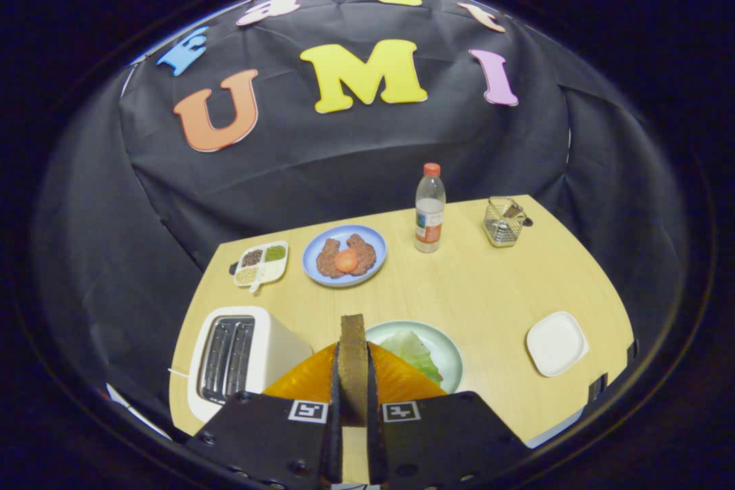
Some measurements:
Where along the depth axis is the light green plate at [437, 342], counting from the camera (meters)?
0.318 m

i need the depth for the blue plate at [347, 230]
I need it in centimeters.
60.0 cm

